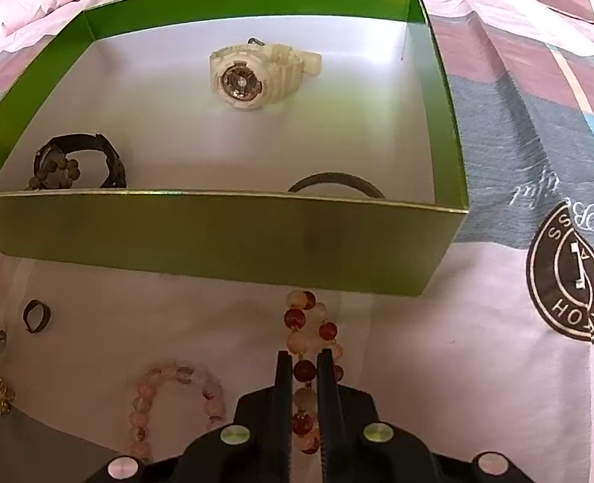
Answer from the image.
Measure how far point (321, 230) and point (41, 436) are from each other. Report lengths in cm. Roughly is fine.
18 centimeters
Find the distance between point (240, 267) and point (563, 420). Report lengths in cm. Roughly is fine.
17 centimeters
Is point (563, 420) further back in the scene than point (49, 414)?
nope
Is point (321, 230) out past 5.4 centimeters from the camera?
yep
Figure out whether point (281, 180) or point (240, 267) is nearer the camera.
point (240, 267)
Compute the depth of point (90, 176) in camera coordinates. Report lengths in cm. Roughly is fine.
23 centimeters
